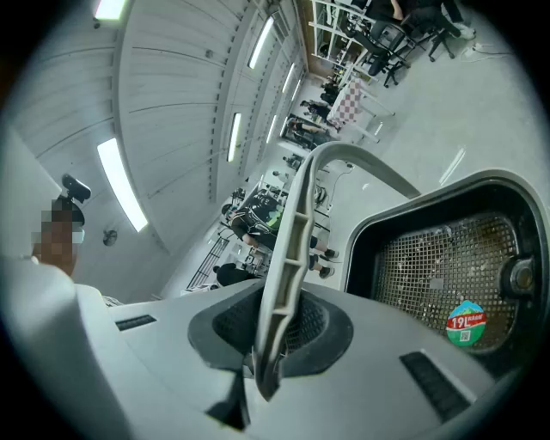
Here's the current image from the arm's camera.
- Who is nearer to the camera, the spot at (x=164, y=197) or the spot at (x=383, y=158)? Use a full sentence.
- Of the spot at (x=383, y=158) and the spot at (x=164, y=197), the one nearer the lens is the spot at (x=383, y=158).
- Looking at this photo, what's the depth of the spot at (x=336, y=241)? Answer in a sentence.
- The distance from the camera to the spot at (x=336, y=241) comes out to 1.7 meters.
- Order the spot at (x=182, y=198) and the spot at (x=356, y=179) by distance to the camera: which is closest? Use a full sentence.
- Of the spot at (x=182, y=198) and the spot at (x=356, y=179), nearest the camera position is the spot at (x=356, y=179).
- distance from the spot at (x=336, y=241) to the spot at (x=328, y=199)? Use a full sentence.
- The spot at (x=336, y=241) and the spot at (x=328, y=199) sit about 1.3 meters from each other.
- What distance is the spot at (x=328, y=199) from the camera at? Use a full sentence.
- From the lens, the spot at (x=328, y=199) is about 2.7 meters away.
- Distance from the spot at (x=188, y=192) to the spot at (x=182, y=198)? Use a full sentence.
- The actual distance between the spot at (x=182, y=198) and the spot at (x=188, y=192) is close to 0.2 meters.
